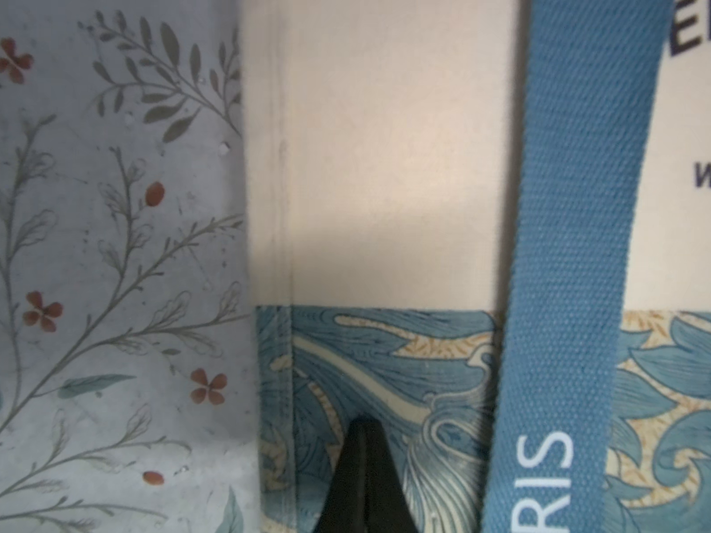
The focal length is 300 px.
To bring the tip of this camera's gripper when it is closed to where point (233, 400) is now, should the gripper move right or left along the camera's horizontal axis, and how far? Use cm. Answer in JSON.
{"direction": "left", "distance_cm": 4.7}

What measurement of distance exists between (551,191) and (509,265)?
22mm

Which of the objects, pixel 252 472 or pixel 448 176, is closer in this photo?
pixel 448 176

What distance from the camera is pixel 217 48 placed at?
0.303 feet

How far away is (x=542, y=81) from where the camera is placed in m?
0.077

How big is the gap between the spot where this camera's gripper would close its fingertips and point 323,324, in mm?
35

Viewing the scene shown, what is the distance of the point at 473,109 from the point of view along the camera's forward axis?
0.262 feet

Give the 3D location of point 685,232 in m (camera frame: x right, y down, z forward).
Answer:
(0.095, -0.009, 0.083)

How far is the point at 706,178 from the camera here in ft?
0.263

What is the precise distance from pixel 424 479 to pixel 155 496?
0.335 feet

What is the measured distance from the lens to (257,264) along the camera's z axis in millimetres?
100

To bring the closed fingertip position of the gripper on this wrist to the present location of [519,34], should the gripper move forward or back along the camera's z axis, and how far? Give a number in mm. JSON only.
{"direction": "back", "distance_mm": 19}

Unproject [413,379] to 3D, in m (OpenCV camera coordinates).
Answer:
(0.020, 0.036, 0.100)

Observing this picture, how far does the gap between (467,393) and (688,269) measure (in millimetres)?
73

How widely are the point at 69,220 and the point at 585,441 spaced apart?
7.13 inches

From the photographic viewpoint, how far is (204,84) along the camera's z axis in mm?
94

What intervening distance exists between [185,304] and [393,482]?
0.275 ft

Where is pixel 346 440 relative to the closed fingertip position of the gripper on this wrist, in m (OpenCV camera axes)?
(-0.005, -0.005, -0.012)

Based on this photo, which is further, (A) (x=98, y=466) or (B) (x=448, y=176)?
(A) (x=98, y=466)

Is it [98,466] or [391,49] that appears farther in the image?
[98,466]

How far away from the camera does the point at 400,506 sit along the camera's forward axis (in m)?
0.062

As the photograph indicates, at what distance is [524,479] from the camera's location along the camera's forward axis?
0.096 metres

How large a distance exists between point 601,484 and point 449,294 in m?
0.075

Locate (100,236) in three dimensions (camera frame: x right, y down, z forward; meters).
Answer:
(-0.086, -0.010, 0.103)

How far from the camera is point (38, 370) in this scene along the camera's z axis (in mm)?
111
